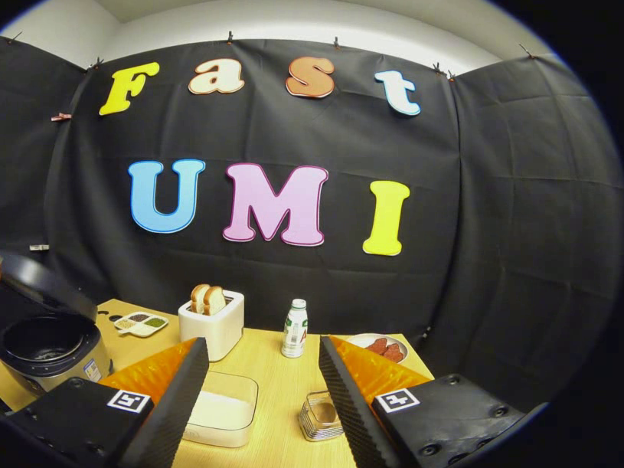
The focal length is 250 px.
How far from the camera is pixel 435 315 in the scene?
966 mm

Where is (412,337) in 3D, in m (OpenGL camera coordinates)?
(0.482, -0.528, -0.971)

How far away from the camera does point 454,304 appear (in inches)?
35.30

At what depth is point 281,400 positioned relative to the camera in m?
0.424

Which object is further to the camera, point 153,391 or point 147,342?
point 147,342

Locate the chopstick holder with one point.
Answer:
(321,417)

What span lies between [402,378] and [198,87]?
3.766 feet

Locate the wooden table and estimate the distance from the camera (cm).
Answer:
(279, 393), 45.3 cm

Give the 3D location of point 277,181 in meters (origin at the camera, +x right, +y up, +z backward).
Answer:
(-0.119, 0.214, -0.852)

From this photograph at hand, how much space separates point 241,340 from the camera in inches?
27.15

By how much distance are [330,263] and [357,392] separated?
2.657ft

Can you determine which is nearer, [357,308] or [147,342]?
[147,342]

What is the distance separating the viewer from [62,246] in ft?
2.109

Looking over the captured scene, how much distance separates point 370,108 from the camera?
0.910 meters

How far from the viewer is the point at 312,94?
0.882 m

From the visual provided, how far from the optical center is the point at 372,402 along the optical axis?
0.074 meters

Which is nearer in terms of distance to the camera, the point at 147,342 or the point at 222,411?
the point at 222,411

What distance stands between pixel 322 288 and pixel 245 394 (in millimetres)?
539

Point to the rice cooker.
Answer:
(53,351)

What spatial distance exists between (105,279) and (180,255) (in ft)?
1.290
